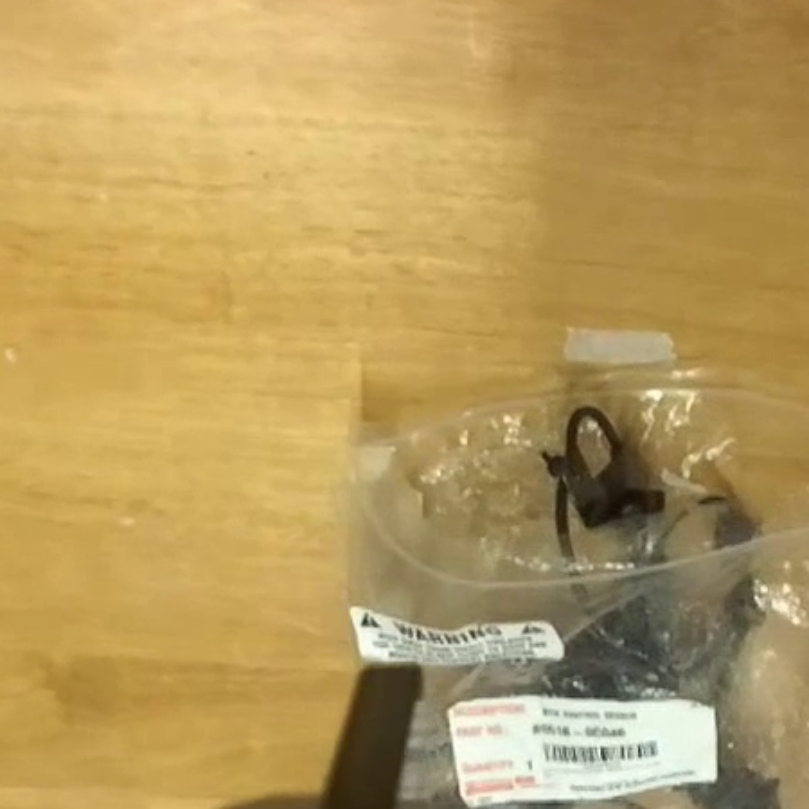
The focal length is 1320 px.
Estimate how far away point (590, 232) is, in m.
0.464
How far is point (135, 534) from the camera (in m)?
0.526
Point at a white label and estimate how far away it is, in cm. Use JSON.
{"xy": [583, 748], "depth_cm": 57.1}
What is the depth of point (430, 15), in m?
0.427
